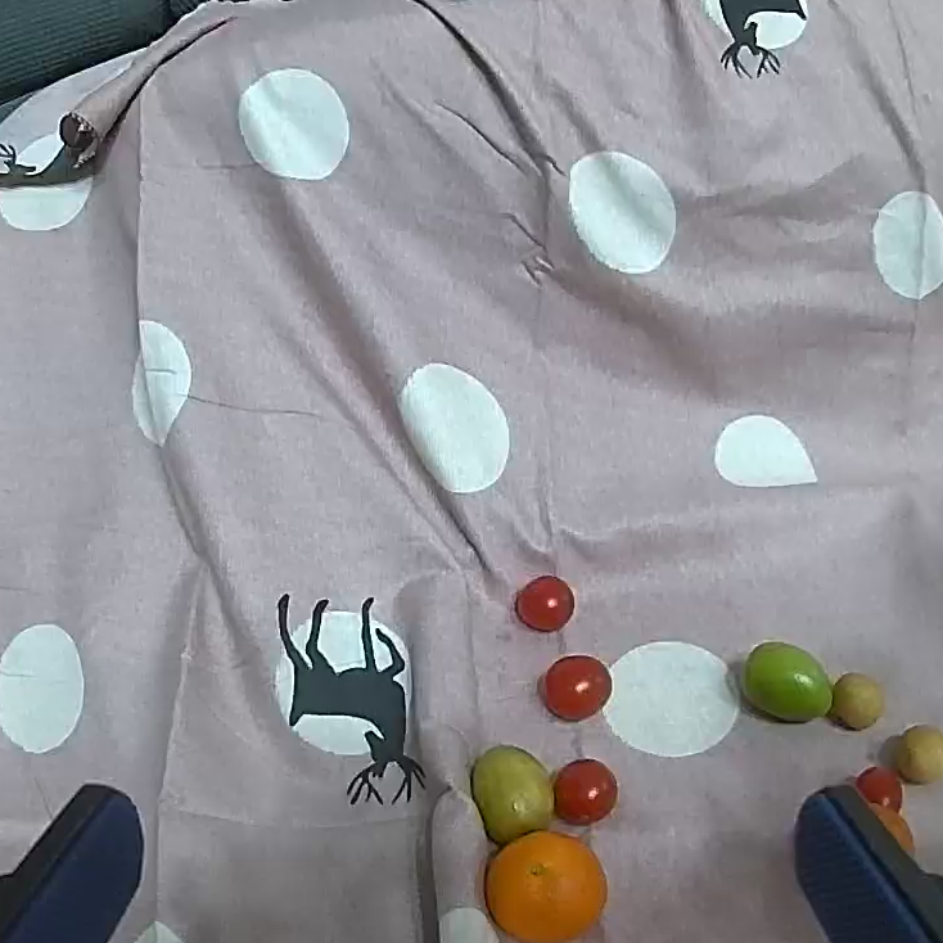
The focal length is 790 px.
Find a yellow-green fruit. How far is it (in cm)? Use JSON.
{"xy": [511, 793], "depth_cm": 31.2}
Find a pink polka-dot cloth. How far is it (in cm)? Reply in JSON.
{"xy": [605, 373], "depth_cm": 45.9}
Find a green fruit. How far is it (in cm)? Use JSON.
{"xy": [785, 681], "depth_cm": 34.0}
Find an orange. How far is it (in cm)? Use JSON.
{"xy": [547, 887], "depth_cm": 27.4}
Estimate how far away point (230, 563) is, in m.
0.372
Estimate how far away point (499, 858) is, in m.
0.286
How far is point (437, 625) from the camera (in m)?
0.376
